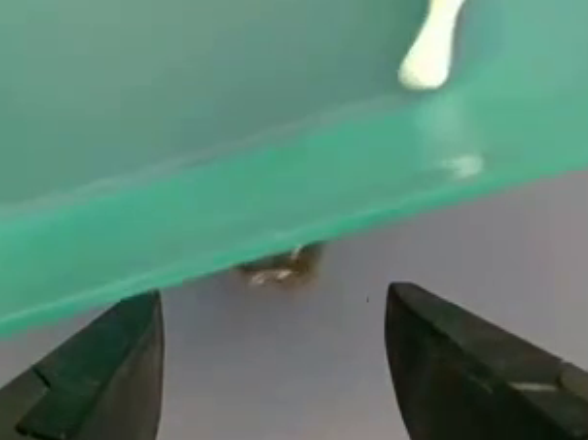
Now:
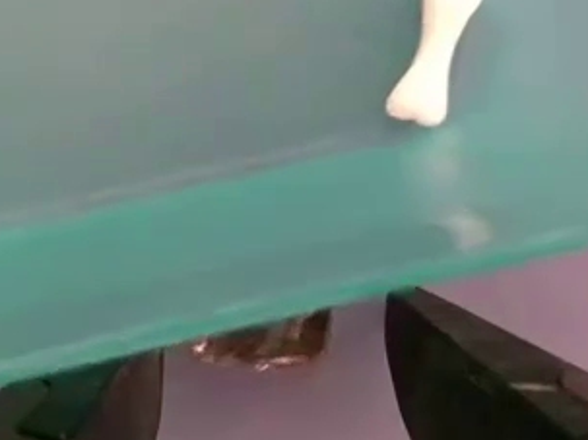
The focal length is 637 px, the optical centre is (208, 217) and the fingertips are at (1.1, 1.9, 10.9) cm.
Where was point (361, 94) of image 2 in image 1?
[372, 65]
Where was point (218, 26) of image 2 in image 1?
[237, 16]
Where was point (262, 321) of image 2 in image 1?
[267, 254]
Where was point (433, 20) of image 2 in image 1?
out of view
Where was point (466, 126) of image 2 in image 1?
[466, 87]
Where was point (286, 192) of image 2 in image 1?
[303, 153]
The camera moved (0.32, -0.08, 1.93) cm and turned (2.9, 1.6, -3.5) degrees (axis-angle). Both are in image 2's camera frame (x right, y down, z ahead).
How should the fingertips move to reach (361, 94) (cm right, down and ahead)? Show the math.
Match in image 1: (372, 65)
Lens distortion: small
With the camera's turn undone = (372, 65) rotated by (-2.9, -1.6, 3.5) degrees = (359, 109)
Parallax in y = 109 - 94 = 15 px
Pixels from centre = 109 - 217 = -108 px
Depth = (focal length * move down - pixels from centre * move ahead) / parallax = (637 * (-0.08) - (-108) * 1.93) / 15 = (-50.96 - (-208.44)) / 15 = 157.48 / 15 = 10.5 cm
Right of the camera = (x - centre x) * depth / focal length = (361 - 208) * 10.5 / 637 = 2.5 cm
Down from the camera = (y - centre y) * depth / focal length = (94 - 217) * 10.5 / 637 = -2.0 cm
From the fingertips = (right, down, depth) - fingertips = (2.5, -2.0, 10.5) - (1.1, 1.9, 10.9) = (1.4, -3.9, -0.4) cm
Would closing now pinch that exact spot? no
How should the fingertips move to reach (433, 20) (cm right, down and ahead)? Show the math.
Match in image 1: out of view, so can't triangulate
Estimated depth ≈ 10.8 cm
Right of the camera = (x - centre x) * depth / focal length = (433 - 208) * 10.8 / 637 = 3.8 cm
Down from the camera = (y - centre y) * depth / focal length = (20 - 217) * 10.8 / 637 = -3.3 cm
From the fingertips = (right, down, depth) - fingertips = (3.8, -3.3, 10.8) - (1.1, 1.9, 10.9) = (2.7, -5.2, -0.1) cm
Would closing now pinch that exact spot? no
